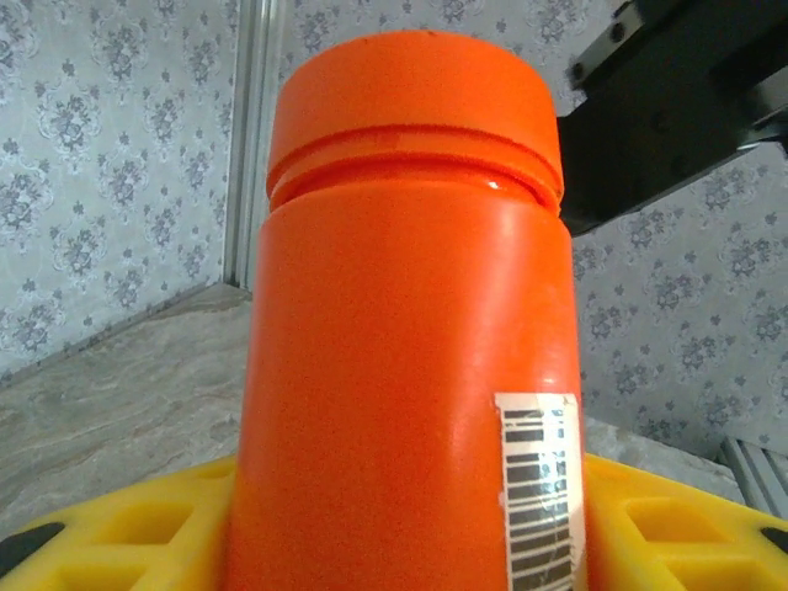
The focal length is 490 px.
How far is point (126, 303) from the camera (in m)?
0.580
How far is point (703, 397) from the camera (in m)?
0.617
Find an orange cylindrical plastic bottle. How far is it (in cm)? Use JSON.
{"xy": [414, 296], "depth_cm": 5.8}
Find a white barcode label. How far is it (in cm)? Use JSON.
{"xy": [539, 424], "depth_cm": 5.9}
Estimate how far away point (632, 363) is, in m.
0.632
